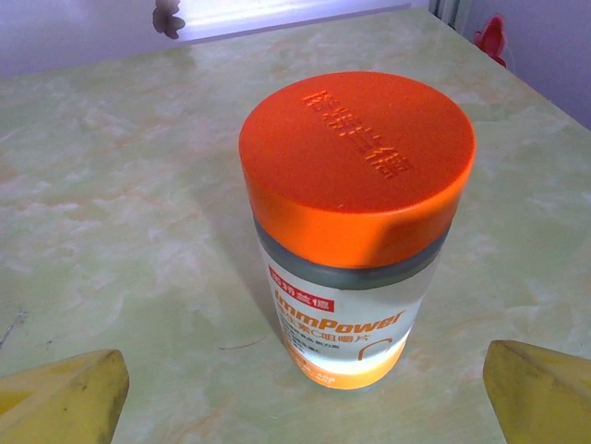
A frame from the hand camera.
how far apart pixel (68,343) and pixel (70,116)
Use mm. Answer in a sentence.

Pixel (70,116) lies at a distance from pixel (68,343) of about 215 mm.

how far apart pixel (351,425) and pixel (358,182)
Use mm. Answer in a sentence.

Pixel (358,182) lies at a distance from pixel (351,425) of about 111 mm.

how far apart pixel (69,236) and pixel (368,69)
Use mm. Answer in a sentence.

Pixel (368,69) lies at a distance from pixel (69,236) of about 269 mm.

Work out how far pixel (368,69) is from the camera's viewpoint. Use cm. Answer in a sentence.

The distance from the camera to pixel (368,69) is 32.0 cm.

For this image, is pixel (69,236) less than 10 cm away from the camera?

Nope

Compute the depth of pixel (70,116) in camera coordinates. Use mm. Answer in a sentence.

The distance between the lens and pixel (70,116) is 300 mm.

